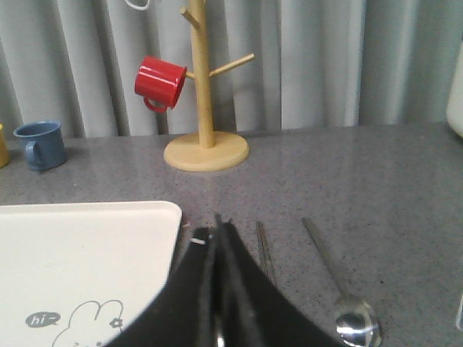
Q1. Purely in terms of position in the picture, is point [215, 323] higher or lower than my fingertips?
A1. Lower

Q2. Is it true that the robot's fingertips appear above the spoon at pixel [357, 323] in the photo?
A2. Yes

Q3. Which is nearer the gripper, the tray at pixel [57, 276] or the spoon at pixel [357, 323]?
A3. The spoon

